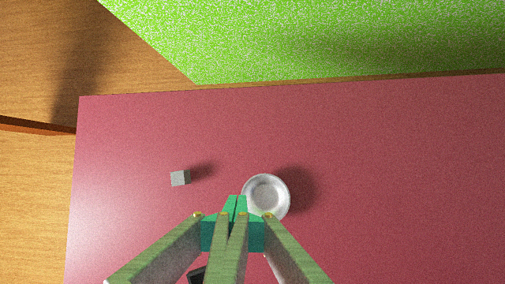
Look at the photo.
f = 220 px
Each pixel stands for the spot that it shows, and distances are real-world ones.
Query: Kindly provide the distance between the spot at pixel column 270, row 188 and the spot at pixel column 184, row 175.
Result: 17.4 centimeters
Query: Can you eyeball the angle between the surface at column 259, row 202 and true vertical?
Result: 88°
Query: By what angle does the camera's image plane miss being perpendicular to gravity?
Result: 11°
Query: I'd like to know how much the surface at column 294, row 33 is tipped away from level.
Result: 90°
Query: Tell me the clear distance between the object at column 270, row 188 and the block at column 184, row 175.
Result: 11.4 centimeters
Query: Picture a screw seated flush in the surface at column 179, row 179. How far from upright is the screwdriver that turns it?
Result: 0°
